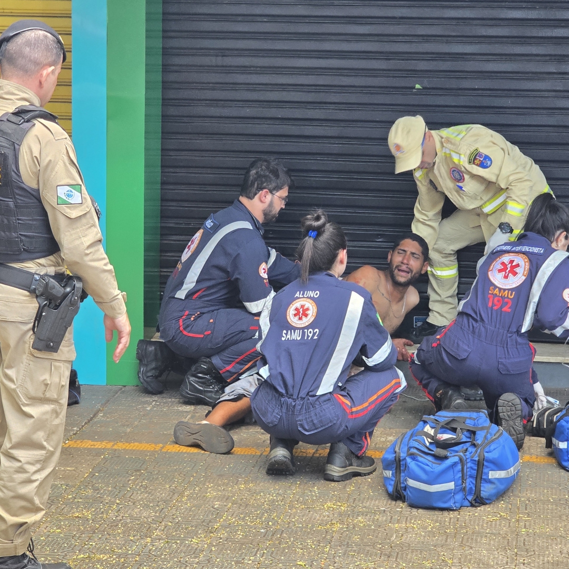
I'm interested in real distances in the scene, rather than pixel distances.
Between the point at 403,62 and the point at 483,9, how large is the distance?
0.72 metres

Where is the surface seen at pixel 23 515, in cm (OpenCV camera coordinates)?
(-101, 90, 301)

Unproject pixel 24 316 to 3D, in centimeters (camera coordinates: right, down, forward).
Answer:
(-101, 12, 301)

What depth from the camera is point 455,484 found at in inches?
148

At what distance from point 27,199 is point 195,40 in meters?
3.50

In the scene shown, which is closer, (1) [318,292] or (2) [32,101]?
(2) [32,101]

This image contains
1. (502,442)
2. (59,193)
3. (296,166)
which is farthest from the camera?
(296,166)

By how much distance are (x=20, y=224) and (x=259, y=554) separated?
1.72m

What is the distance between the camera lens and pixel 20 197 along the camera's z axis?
9.85ft

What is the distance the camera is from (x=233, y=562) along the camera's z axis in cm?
331

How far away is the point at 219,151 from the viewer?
6.23 metres

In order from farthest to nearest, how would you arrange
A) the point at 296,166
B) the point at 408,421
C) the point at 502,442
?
the point at 296,166 > the point at 408,421 > the point at 502,442

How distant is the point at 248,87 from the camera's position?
242 inches

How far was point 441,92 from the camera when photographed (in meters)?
6.08

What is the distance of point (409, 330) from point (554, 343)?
3.79ft

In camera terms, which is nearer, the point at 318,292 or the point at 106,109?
the point at 318,292

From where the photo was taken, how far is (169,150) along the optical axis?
246 inches

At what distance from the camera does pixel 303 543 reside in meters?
3.48

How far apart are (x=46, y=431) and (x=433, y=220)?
3.86 m

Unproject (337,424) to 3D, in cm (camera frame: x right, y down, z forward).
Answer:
(28, 73, 402)

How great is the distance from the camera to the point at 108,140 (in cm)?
573

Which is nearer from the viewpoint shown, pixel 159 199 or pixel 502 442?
pixel 502 442

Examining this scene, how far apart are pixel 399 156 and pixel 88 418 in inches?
114
